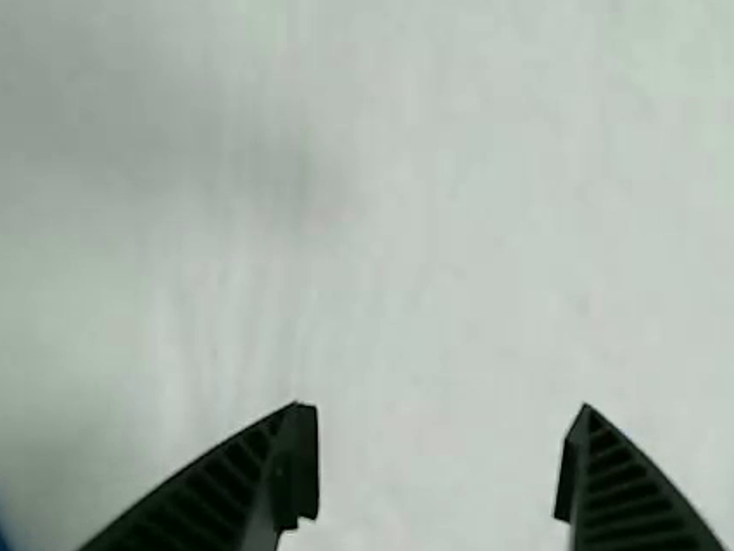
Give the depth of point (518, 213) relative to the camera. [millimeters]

181 mm

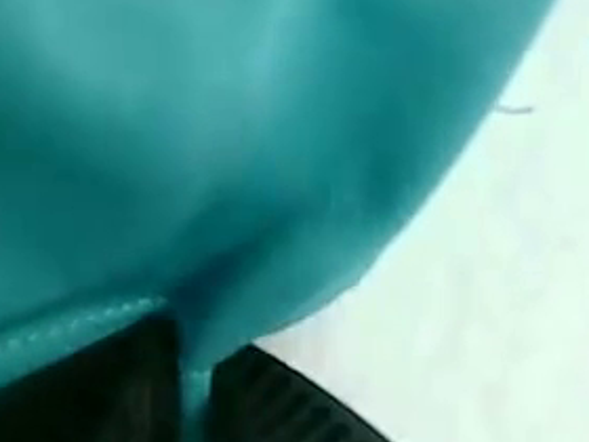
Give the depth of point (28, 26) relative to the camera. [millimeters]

104 mm

